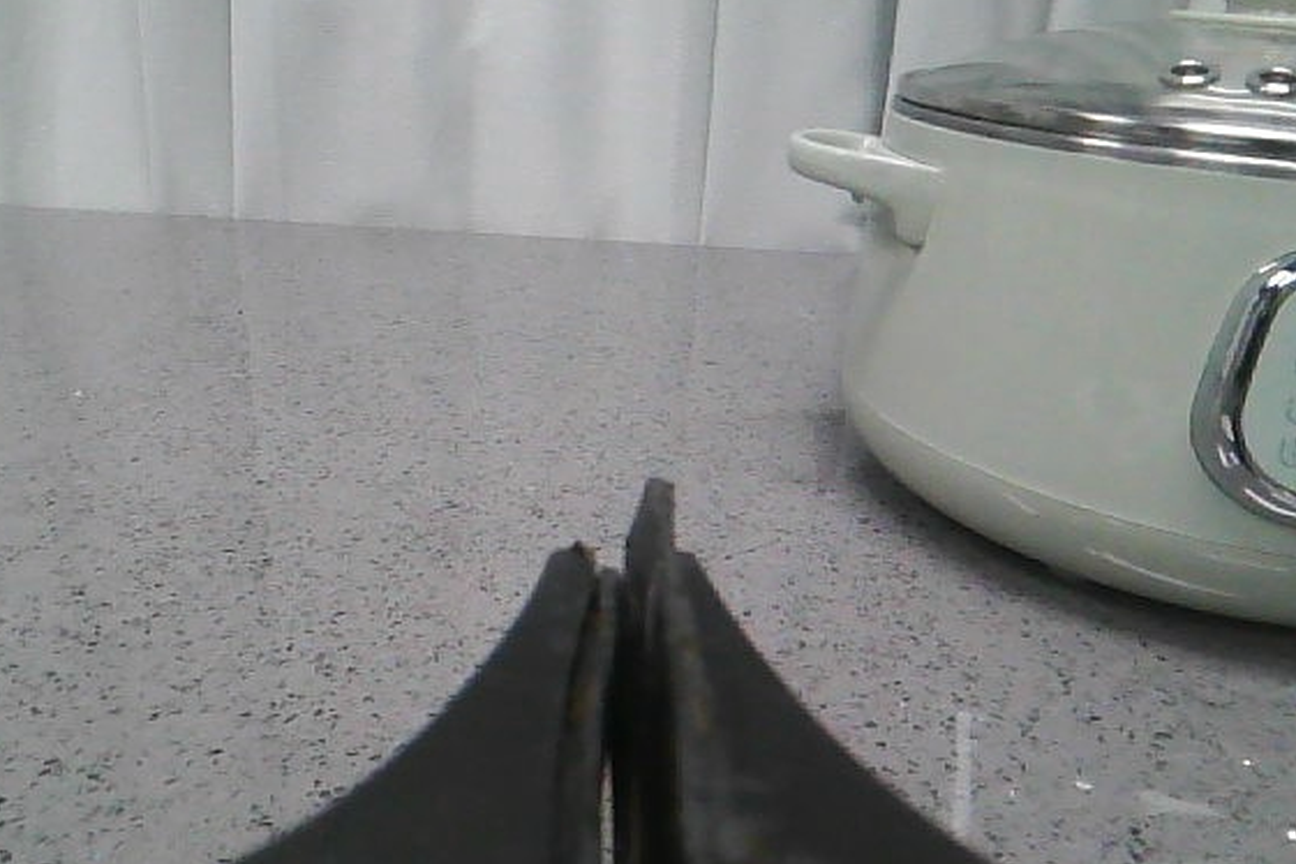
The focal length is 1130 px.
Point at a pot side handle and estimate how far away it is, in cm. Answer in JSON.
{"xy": [851, 160], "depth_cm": 34.7}
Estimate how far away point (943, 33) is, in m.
0.734
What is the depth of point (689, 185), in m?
0.773
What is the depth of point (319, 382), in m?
0.479
